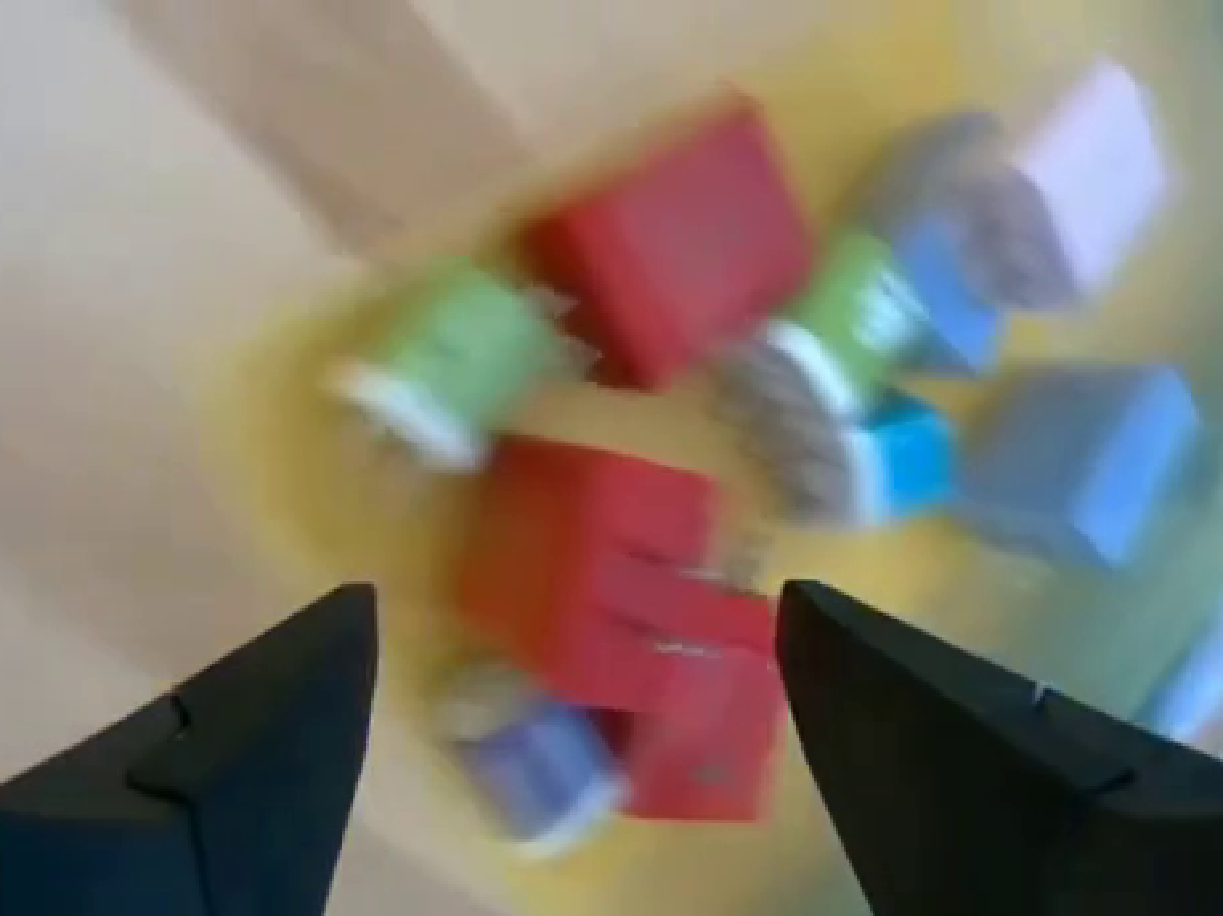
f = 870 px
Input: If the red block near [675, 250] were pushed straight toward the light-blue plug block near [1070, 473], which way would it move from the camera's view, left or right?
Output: right
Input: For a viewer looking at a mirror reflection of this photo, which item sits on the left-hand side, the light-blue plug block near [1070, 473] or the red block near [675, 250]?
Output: the light-blue plug block
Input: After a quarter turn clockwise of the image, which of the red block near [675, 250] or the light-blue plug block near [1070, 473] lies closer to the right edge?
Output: the red block
